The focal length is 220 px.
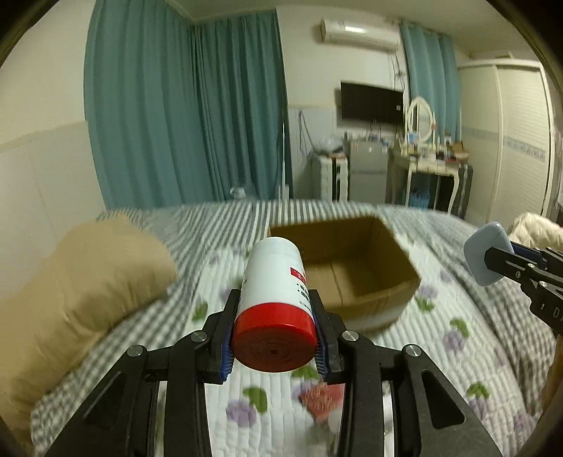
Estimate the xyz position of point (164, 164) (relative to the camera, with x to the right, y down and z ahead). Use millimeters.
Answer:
(-774, -554, 1356)

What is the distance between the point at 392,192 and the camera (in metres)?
2.13

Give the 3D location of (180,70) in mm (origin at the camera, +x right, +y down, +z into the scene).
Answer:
(-843, -1564, 1388)

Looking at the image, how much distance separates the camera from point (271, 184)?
2.38 m

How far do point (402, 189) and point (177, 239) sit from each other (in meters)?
2.28

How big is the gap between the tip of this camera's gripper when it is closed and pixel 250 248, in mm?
399

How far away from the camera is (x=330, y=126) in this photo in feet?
6.48

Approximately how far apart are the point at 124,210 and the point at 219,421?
0.91 meters

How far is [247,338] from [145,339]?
26.1cm

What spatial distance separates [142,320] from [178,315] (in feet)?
0.20

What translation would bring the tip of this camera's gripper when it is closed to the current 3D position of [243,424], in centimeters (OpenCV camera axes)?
(-3.7, 20.1, 7.3)

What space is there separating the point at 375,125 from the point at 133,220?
7.680ft

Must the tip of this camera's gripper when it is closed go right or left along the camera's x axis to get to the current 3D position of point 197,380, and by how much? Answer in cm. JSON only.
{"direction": "left", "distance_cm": 2.4}

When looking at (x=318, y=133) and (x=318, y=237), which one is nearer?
(x=318, y=237)

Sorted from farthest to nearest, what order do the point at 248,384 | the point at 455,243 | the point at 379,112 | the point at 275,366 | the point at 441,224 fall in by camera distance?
1. the point at 379,112
2. the point at 441,224
3. the point at 455,243
4. the point at 248,384
5. the point at 275,366

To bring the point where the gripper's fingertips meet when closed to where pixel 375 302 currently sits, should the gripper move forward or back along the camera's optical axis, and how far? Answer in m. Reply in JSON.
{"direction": "forward", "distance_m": 0.123}

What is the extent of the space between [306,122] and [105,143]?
1865mm

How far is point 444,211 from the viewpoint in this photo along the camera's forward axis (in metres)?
1.99

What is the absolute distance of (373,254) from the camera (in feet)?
1.37

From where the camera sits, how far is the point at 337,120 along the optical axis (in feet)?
6.34

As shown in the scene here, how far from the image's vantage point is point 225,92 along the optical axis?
188.5 centimetres

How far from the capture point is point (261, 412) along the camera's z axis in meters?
0.22

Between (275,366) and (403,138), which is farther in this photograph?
(403,138)

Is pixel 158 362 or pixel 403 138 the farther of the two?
pixel 403 138

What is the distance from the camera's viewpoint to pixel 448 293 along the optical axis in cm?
31.9

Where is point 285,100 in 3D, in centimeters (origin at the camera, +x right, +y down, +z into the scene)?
(13.7, -145.8, 189.5)

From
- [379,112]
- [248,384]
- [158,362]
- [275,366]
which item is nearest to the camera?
[158,362]
